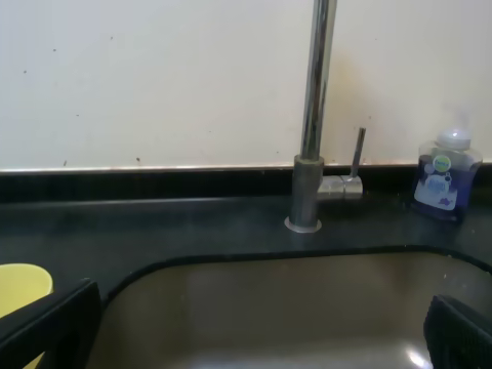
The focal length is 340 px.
Centering the tool tip on the soap bottle at [446, 174] calls for a sideways translation of twenty-four centimetres to the right.
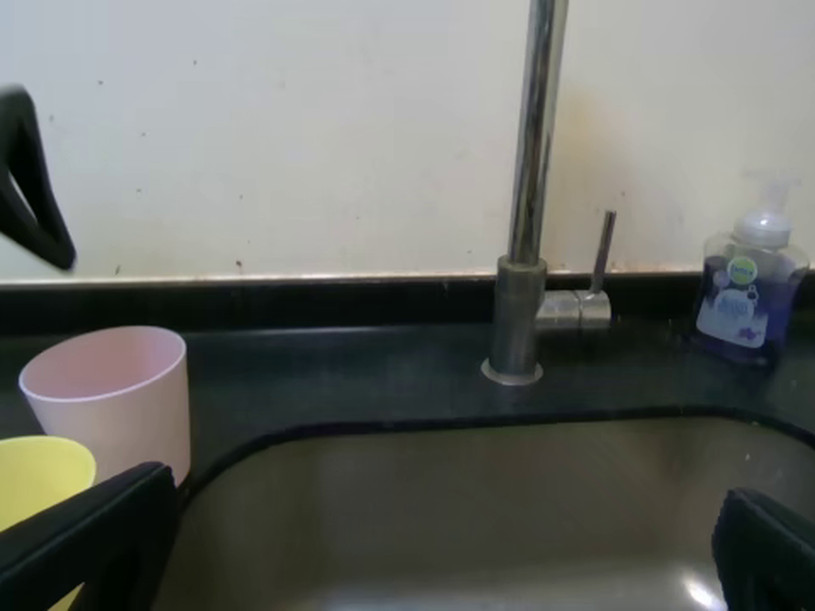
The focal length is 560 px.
Centering the tool tip on the soap bottle calls for a sideways translation of twenty-four centimetres to the right.
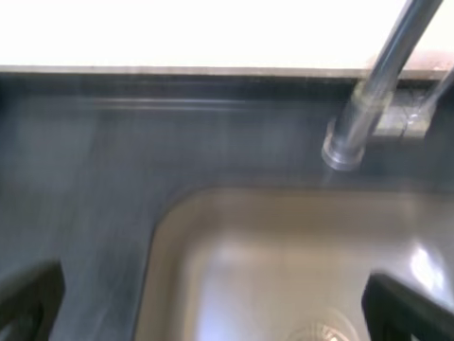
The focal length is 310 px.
Centering the tool tip on the faucet at [375, 86] calls for a sideways translation of fifteen centimetres to the right.
